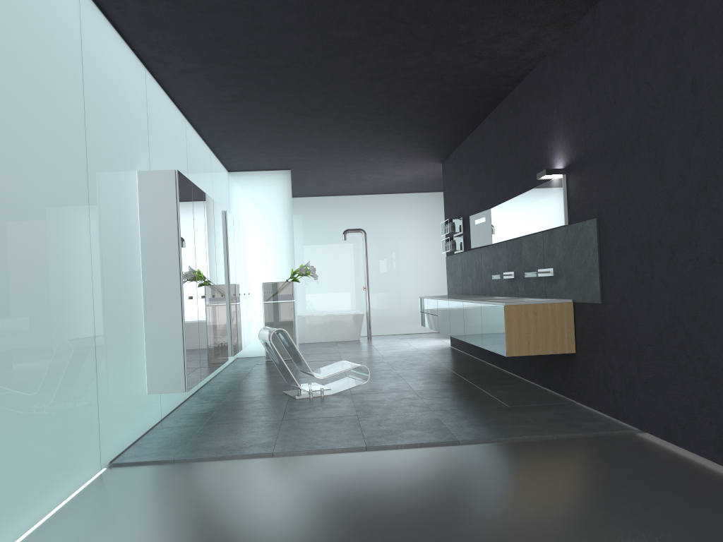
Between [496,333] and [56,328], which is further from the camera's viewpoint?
[496,333]

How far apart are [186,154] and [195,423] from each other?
13.1ft

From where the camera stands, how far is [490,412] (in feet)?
20.6

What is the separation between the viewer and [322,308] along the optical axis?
16.6m

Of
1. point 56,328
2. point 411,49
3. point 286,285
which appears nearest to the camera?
point 56,328

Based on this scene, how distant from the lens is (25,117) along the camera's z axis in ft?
12.6

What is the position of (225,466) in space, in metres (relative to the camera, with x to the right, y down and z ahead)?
(-1.05, 1.41, 4.84)

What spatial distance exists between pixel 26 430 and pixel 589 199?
5.07 metres

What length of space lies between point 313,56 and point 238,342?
500 centimetres

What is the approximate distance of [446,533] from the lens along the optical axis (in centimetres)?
335

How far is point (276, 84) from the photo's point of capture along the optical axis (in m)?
7.47

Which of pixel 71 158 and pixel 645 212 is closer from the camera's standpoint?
pixel 71 158

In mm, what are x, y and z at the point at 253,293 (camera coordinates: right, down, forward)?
(-2195, 188, 12677)

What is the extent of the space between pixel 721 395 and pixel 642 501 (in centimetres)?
103

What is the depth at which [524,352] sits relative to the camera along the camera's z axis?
6.47m

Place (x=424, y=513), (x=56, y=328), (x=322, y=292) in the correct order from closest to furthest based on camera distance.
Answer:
(x=424, y=513) → (x=56, y=328) → (x=322, y=292)

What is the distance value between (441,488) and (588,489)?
917 millimetres

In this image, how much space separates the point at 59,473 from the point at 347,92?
5.58 metres

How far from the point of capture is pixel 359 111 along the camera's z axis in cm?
879

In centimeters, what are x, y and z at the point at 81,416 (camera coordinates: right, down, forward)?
(-202, 95, 451)

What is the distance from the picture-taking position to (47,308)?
403 cm

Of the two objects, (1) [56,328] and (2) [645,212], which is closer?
(1) [56,328]

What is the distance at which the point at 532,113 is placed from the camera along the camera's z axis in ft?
24.6
